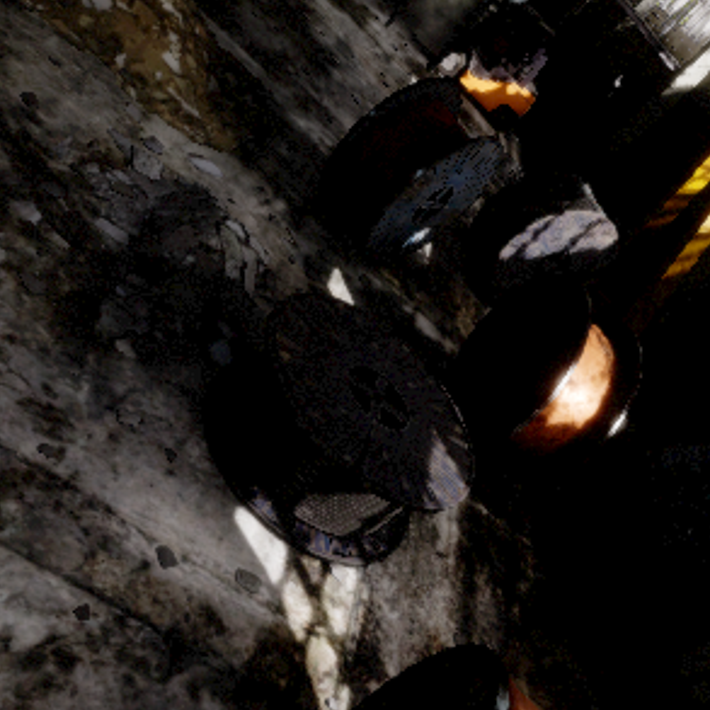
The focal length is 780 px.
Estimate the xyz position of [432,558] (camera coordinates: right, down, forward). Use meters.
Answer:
(0.71, 1.85, 6.77)

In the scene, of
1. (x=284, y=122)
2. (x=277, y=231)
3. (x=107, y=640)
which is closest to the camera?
(x=107, y=640)

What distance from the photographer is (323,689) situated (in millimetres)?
5000

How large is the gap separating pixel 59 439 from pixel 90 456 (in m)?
0.21

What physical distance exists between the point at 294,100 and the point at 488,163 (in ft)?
11.5

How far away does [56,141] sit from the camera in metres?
7.24

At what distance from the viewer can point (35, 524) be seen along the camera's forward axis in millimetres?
4550

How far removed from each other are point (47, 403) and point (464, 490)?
3.05m

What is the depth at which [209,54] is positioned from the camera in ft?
32.6

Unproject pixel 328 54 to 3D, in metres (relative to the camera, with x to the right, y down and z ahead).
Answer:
(-0.35, -4.95, 14.24)

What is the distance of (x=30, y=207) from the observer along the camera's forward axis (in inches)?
253

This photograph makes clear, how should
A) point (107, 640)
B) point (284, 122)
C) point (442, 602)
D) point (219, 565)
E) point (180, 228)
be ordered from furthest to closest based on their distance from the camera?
point (284, 122) → point (180, 228) → point (442, 602) → point (219, 565) → point (107, 640)

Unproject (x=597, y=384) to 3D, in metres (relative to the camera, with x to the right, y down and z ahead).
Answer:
(2.46, 0.31, 7.66)

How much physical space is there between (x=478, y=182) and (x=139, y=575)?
22.5 ft

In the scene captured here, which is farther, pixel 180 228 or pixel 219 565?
pixel 180 228

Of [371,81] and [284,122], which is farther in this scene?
[371,81]

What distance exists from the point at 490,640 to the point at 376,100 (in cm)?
1071

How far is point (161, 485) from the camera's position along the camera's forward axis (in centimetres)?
534

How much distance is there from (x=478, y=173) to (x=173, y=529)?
6.20m

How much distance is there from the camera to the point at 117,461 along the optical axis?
17.2 feet

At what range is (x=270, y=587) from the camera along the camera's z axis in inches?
210

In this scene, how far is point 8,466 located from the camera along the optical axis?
4710 millimetres

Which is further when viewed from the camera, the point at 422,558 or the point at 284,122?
the point at 284,122
